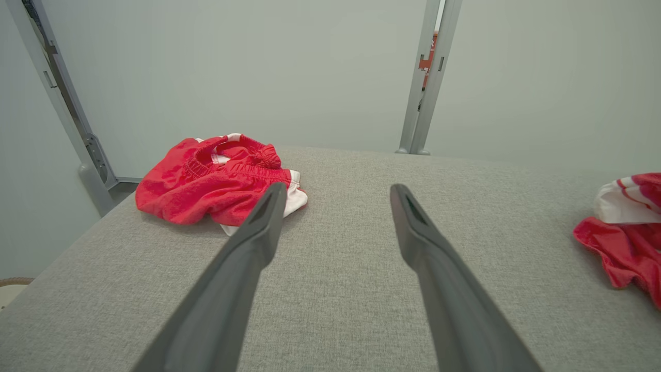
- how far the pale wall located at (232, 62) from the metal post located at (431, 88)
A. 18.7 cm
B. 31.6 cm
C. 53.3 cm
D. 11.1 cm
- C
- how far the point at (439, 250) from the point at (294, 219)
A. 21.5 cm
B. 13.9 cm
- A
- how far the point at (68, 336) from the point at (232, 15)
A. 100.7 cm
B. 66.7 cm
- B
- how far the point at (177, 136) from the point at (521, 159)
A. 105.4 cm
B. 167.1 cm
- A
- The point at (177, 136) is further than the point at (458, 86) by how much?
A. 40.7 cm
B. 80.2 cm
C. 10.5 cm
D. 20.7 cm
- C
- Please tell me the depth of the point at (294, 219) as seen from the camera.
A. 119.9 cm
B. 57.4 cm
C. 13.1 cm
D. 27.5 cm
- D
